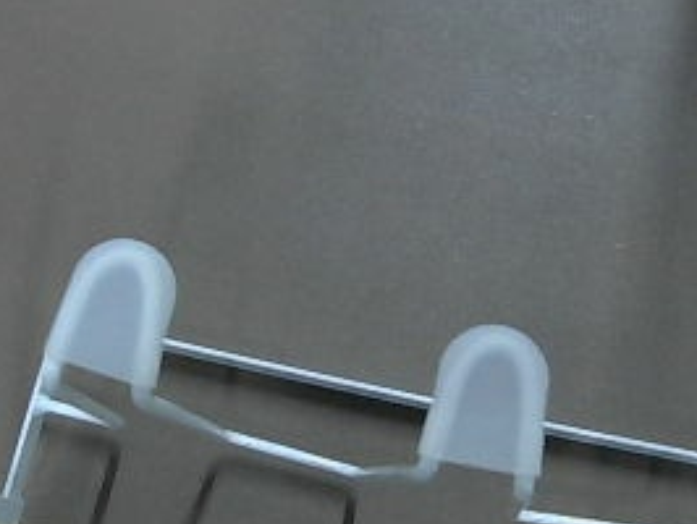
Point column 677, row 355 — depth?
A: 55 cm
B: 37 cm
B
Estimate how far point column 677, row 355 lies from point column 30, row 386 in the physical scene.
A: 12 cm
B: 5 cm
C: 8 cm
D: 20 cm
D
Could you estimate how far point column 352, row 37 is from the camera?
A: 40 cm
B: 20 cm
A
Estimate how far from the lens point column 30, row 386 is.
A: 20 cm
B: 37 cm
B
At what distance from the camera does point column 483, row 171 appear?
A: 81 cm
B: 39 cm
B
